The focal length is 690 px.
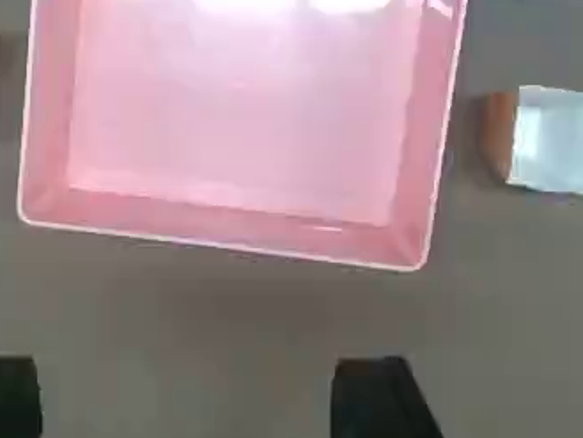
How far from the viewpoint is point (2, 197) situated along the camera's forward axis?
2.025 feet

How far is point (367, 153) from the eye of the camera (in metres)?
0.618

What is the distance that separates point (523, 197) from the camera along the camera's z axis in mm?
634

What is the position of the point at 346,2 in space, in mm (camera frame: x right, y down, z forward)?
(47, -188, 586)

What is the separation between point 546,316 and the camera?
26.00 inches

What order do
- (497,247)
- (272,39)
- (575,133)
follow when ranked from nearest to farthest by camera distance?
(575,133), (272,39), (497,247)

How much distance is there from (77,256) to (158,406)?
0.167 m

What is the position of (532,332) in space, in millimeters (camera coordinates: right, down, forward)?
(221, 103, 663)

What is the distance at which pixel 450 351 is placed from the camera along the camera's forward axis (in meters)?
0.666

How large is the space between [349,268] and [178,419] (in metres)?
0.222

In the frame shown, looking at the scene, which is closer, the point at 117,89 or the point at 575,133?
the point at 575,133

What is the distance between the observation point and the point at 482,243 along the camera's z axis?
25.29 inches

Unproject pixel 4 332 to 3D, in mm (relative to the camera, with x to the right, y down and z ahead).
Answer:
(-276, 109, 648)

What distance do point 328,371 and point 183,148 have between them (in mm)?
251

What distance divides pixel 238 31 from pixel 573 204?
337 mm

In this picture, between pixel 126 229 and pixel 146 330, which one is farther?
pixel 146 330

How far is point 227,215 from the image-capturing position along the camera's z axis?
60.4 cm

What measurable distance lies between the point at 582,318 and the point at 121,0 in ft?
1.666

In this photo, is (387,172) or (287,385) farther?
(287,385)

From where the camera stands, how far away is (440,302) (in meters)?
0.654

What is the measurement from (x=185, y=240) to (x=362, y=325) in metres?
0.211

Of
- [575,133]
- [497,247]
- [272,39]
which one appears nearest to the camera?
[575,133]

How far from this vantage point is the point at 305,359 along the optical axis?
66.3cm
